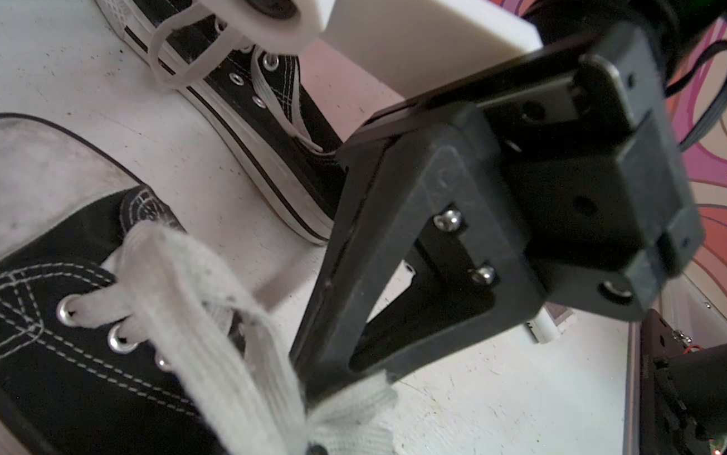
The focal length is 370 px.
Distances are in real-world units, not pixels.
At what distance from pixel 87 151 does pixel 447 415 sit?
216 mm

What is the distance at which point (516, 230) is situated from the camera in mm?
126

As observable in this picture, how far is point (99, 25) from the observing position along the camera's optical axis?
206 mm

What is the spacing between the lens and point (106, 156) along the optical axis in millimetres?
132

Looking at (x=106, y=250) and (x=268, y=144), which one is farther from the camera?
(x=268, y=144)

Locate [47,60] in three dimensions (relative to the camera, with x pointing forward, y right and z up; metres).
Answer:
(0.173, -0.163, 0.081)

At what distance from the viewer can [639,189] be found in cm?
10.8

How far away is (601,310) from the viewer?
12.8 centimetres

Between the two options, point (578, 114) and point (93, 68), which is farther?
point (93, 68)

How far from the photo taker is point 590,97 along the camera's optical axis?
0.104 m

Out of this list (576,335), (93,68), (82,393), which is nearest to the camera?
(82,393)

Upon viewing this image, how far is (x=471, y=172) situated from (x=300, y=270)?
0.388 feet

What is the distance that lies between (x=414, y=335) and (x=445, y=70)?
80 mm

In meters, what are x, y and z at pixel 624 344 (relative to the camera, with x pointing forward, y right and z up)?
(0.398, 0.243, -0.106)

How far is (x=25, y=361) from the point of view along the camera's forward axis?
92 mm

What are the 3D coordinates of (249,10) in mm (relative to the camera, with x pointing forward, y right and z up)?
(102, -32, 55)

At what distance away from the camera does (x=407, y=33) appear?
4.64 inches

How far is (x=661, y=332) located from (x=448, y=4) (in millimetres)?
458

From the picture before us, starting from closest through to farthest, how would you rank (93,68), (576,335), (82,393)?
(82,393), (93,68), (576,335)

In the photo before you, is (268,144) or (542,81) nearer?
(542,81)

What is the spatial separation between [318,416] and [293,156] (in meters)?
0.134

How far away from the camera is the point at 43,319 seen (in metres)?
0.097
